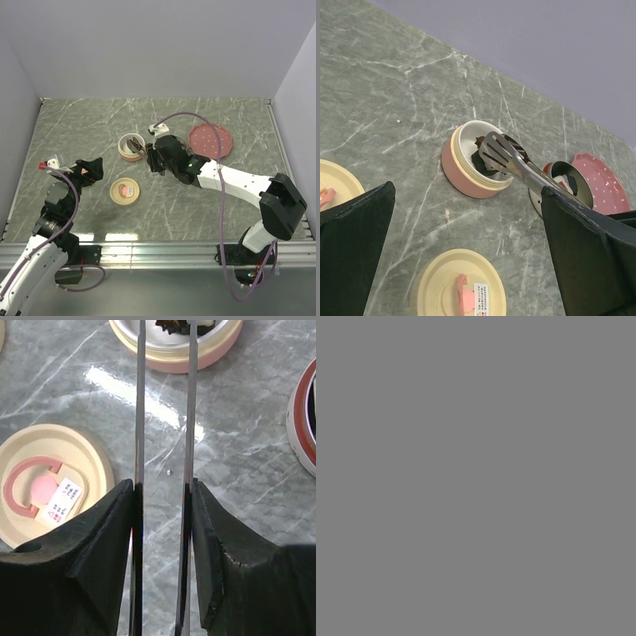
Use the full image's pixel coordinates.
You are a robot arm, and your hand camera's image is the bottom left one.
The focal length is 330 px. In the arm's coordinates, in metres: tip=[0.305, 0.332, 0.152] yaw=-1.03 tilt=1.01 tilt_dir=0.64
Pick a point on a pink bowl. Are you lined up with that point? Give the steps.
Pink bowl: at (217, 349)
Where the gripper would land if lowered vertically: (192, 489)
Offset right in the picture ≈ 0.024 m
Offset up in the picture ≈ 0.107 m
Picture right, in the arm's axes = (cos(yaw), sin(yaw)) = (cos(-1.03), sin(-1.03)) = (0.515, -0.857)
Picture up, in the arm's axes = (-sin(yaw), cos(yaw)) = (0.857, 0.515)
Move = offset right × picture right + offset up × picture up = 0.024 × (0.515, -0.857) + 0.107 × (0.857, 0.515) = (0.104, 0.035) m
New position = tip + move = (0.305, 0.332) + (0.104, 0.035) = (0.409, 0.367) m
Length of the move = √(0.104² + 0.035²) = 0.110 m
Lined up (within 0.02 m)? 0.110 ≥ 0.02, so no
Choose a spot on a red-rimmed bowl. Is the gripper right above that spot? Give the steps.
Red-rimmed bowl: at (300, 449)
Where the gripper would land if lowered vertically: (192, 489)
Offset right in the picture ≈ 0.084 m
Offset up in the picture ≈ 0.029 m
Picture right, in the arm's axes = (cos(yaw), sin(yaw)) = (cos(-1.03), sin(-1.03)) = (0.515, -0.857)
Picture up, in the arm's axes = (-sin(yaw), cos(yaw)) = (0.857, 0.515)
Move = offset right × picture right + offset up × picture up = 0.084 × (0.515, -0.857) + 0.029 × (0.857, 0.515) = (0.068, -0.057) m
New position = tip + move = (0.305, 0.332) + (0.068, -0.057) = (0.373, 0.275) m
Length of the move = √(0.068² + (-0.057)²) = 0.089 m
Lined up (within 0.02 m)? 0.089 ≥ 0.02, so no
